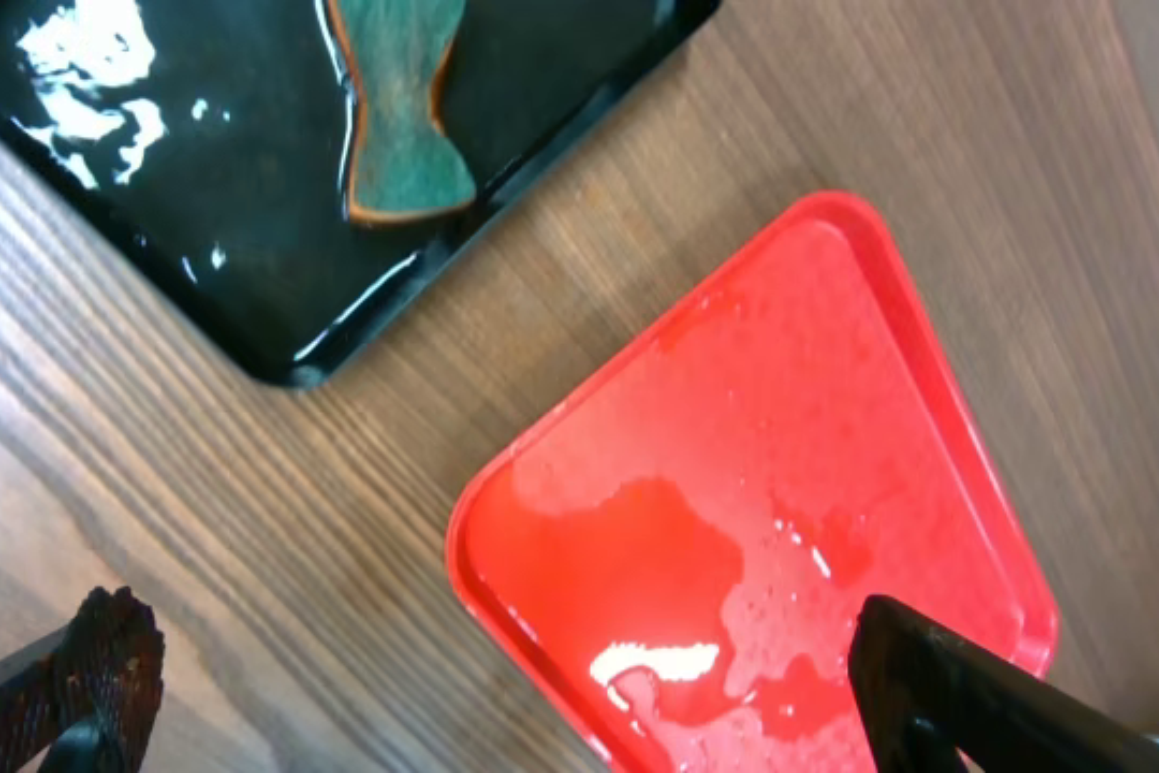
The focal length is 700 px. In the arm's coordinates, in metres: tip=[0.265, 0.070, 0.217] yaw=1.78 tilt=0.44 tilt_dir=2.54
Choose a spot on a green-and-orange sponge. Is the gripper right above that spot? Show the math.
Green-and-orange sponge: pixel (400, 129)
Spot straight below the gripper: (337, 384)
Gap right in the picture ≈ 0.024 m
Gap up in the picture ≈ 0.103 m
Picture right, in the arm's axes = (cos(yaw), sin(yaw)) = (cos(1.78), sin(1.78)) = (-0.208, 0.978)
Picture up, in the arm's axes = (-sin(yaw), cos(yaw)) = (-0.978, -0.208)
Move = gap right × picture right + gap up × picture up = 0.024 × (-0.208, 0.978) + 0.103 × (-0.978, -0.208) = (-0.106, 0.002) m
Target = tip + move = (0.265, 0.070) + (-0.106, 0.002) = (0.159, 0.072) m
Length of the move = √((-0.106)² + 0.002²) = 0.106 m
Lined up (within 0.02 m)? 0.106 ≥ 0.02, so no
